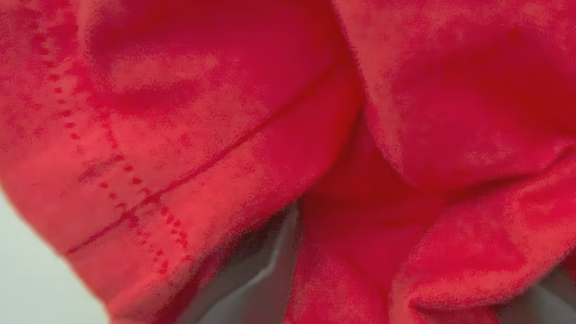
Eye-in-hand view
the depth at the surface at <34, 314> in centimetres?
about 46.1 cm
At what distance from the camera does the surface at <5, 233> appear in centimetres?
about 43.2 cm
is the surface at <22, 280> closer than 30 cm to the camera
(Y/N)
N
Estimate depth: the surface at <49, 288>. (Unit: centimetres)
about 46.2 cm
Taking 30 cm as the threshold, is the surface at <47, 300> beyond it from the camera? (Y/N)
Y
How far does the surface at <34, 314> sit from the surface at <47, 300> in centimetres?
about 1.6 cm
